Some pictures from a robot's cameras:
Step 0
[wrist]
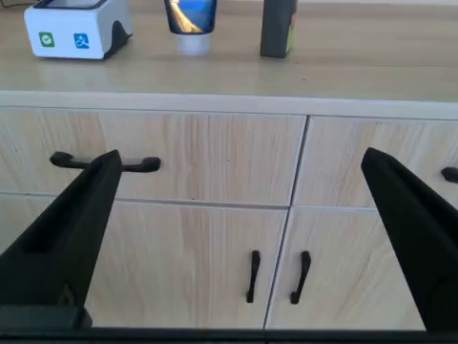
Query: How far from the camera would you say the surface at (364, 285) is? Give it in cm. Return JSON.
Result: {"estimate_cm": 50}
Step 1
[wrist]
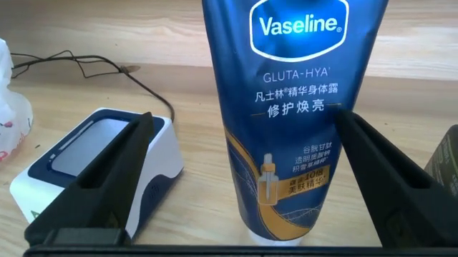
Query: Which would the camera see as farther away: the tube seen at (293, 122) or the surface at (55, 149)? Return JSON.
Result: {"estimate": "surface at (55, 149)"}
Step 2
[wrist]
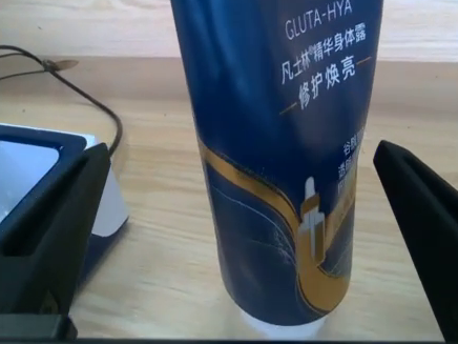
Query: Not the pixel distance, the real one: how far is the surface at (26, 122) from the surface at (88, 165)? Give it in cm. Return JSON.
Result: {"estimate_cm": 32}
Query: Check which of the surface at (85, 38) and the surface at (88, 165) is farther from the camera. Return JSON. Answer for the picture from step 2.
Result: {"estimate": "surface at (85, 38)"}
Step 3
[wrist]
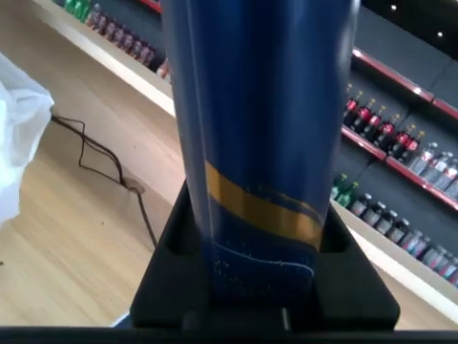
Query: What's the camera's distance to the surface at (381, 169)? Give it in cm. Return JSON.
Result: {"estimate_cm": 180}
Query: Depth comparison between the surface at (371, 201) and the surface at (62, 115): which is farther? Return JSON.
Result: {"estimate": "surface at (371, 201)"}
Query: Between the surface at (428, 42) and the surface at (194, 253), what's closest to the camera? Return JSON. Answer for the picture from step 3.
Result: {"estimate": "surface at (194, 253)"}
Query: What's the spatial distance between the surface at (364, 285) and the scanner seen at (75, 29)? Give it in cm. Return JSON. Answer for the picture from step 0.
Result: {"estimate_cm": 55}
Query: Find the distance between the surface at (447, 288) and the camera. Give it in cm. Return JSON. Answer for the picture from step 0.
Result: {"estimate_cm": 8}
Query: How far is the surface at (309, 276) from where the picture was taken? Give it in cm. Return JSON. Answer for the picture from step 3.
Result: {"estimate_cm": 7}
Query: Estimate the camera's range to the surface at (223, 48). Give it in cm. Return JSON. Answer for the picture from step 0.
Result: {"estimate_cm": 40}
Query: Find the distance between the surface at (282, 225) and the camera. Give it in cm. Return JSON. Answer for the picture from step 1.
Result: {"estimate_cm": 14}
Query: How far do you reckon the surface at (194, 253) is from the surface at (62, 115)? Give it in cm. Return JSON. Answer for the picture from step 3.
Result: {"estimate_cm": 63}
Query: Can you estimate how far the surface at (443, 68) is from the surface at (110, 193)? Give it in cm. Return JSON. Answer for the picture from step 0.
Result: {"estimate_cm": 41}
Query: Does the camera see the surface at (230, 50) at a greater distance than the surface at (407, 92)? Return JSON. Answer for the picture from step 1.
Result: {"estimate": false}
